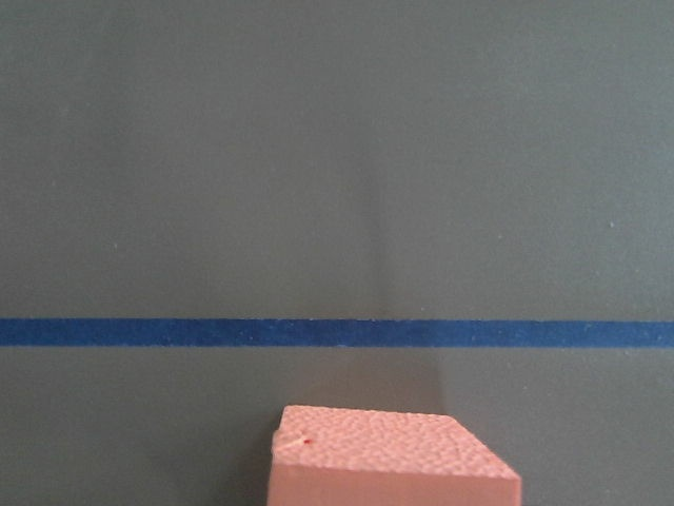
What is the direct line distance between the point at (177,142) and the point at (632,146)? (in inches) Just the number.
6.8
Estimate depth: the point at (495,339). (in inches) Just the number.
7.0
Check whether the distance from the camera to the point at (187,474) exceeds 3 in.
Yes
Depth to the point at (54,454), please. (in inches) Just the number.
6.6
